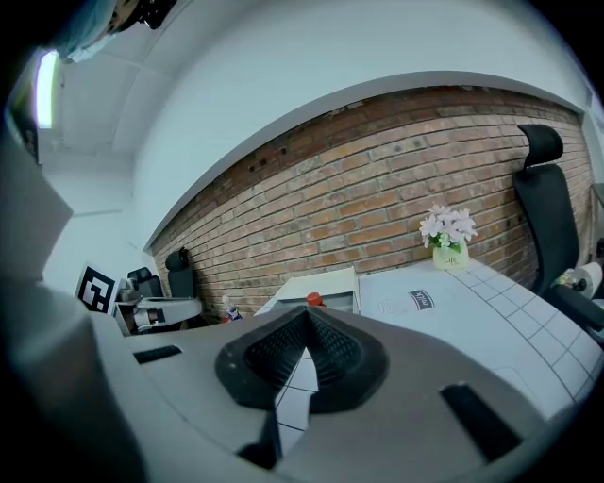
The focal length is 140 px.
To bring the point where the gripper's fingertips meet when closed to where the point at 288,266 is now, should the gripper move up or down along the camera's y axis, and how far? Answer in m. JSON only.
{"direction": "down", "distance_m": 0.078}

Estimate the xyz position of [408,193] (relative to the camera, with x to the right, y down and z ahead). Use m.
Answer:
(0.386, -0.169, 0.448)

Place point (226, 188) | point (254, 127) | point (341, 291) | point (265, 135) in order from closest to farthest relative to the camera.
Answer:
point (341, 291) < point (254, 127) < point (265, 135) < point (226, 188)

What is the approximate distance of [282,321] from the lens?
0.270 ft

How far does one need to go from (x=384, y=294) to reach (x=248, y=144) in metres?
0.772

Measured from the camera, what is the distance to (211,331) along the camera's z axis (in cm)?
6.4

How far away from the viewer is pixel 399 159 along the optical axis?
435 millimetres

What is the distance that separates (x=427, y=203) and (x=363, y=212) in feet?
0.815

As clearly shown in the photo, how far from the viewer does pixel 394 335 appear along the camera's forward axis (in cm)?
6.1

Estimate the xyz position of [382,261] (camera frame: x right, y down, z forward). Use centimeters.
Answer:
(31.2, 8.9, 52.2)

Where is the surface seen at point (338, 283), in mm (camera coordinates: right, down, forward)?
(100, 128, 399)

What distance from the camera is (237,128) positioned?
1.632 ft

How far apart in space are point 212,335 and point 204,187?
979 millimetres

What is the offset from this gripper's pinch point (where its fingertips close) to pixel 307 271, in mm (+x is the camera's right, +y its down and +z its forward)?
(21, 94, 541)

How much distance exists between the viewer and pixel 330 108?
434 millimetres

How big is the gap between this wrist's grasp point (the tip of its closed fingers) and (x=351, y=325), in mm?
47

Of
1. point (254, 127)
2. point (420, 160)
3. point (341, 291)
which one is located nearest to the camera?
point (341, 291)

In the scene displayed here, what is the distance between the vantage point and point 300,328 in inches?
3.74

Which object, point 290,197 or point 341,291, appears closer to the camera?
point 341,291

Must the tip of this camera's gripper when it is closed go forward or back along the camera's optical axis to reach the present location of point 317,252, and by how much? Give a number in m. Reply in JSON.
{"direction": "forward", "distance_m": 0.507}

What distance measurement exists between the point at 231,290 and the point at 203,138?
0.950m

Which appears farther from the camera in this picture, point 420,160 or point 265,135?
point 265,135

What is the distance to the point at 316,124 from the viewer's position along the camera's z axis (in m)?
0.515

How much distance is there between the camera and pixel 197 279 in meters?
1.047

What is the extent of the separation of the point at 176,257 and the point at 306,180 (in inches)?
45.06

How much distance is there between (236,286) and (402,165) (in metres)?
1.079

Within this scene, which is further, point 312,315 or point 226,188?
point 226,188
